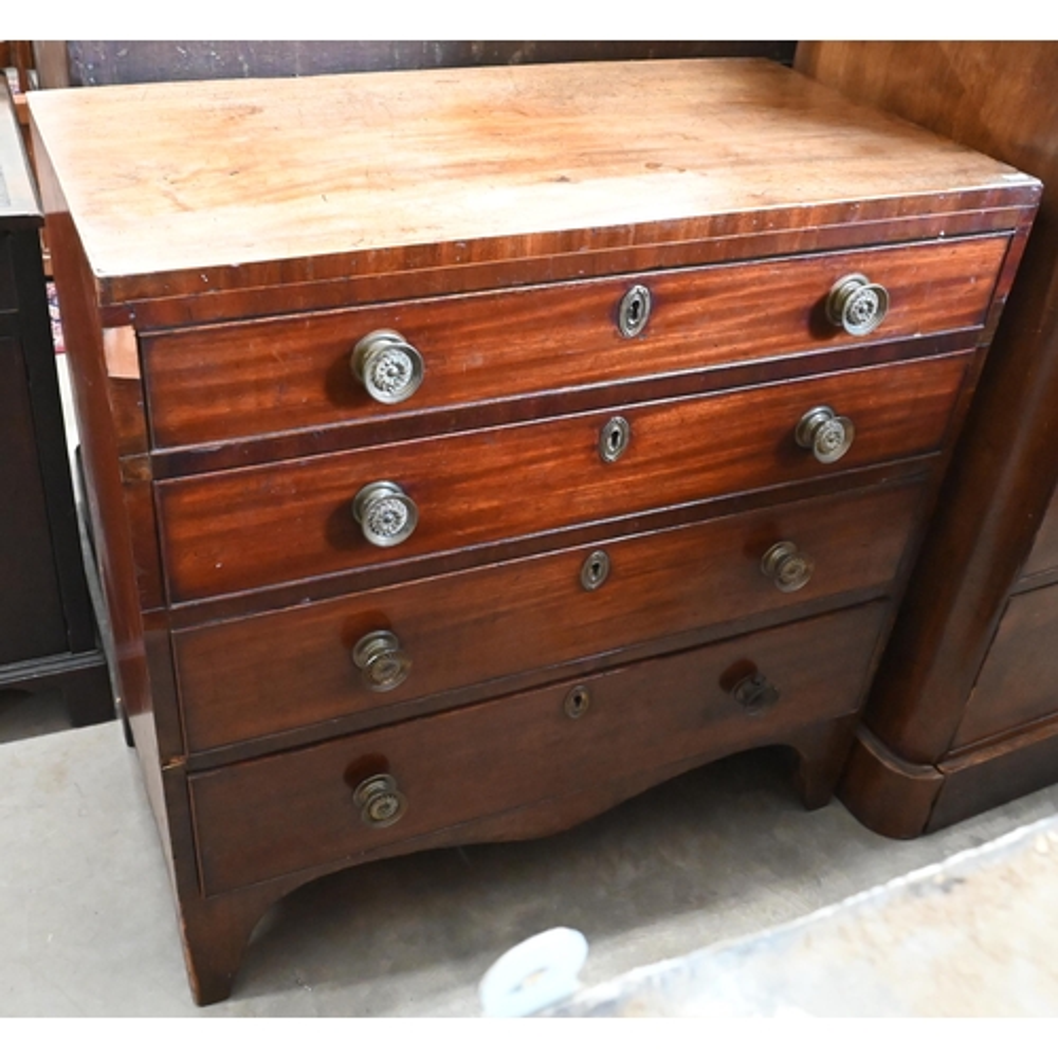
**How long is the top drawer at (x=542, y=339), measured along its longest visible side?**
0.80m.

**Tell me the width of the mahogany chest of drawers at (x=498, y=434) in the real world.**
1.00m.

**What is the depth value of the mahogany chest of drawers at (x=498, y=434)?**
1.73m.

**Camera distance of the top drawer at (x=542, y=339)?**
1.69m.

